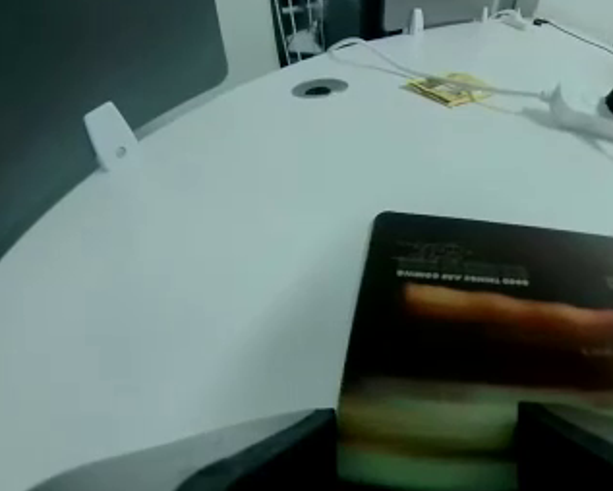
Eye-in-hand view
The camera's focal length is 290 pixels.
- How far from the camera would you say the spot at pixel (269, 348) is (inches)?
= 5.3
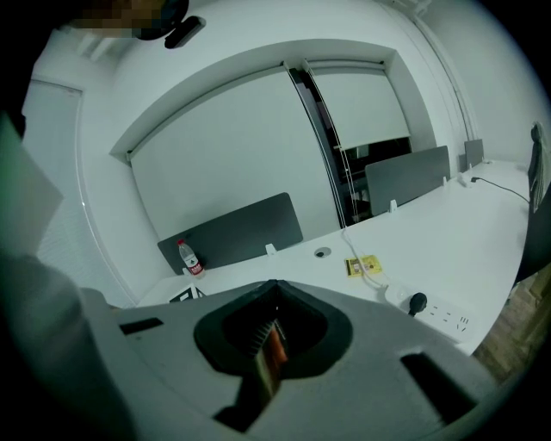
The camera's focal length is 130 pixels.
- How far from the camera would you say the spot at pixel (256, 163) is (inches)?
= 25.8
